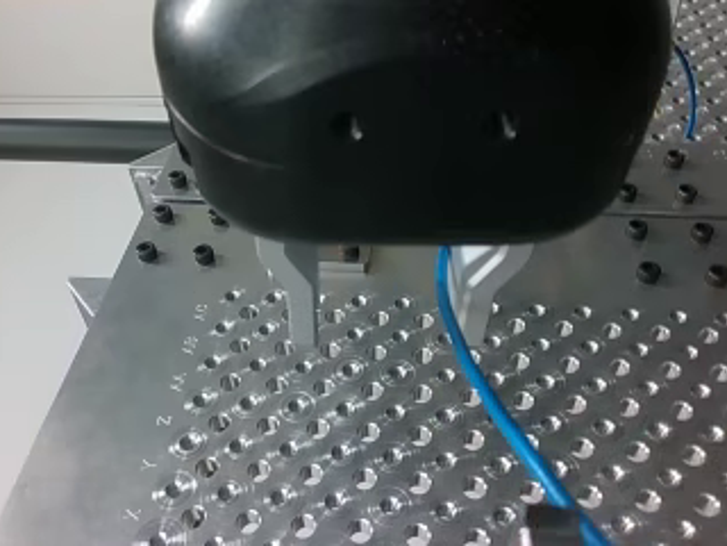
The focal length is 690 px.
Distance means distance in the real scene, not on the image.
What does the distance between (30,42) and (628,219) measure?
1.659 metres

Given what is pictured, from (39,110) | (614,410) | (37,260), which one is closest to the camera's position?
(614,410)

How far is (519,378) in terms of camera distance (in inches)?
11.28

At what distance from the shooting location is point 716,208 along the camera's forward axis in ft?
1.186

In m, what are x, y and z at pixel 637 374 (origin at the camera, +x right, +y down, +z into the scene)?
(0.112, 0.042, 0.287)

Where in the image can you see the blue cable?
(487,396)

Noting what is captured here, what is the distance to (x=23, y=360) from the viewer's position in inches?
50.04

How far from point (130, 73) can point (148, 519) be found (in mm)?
1606

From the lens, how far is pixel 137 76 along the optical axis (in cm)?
167.2

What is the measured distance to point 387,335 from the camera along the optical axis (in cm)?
30.5

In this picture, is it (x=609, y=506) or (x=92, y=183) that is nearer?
(x=609, y=506)

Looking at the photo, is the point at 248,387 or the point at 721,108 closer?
the point at 248,387

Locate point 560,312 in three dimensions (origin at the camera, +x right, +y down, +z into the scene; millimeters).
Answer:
(88, 18, 312)

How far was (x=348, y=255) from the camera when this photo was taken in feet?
1.103

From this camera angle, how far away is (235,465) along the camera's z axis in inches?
10.23

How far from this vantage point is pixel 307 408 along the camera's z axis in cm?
27.8

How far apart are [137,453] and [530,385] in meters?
0.159

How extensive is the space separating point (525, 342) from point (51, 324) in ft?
4.062
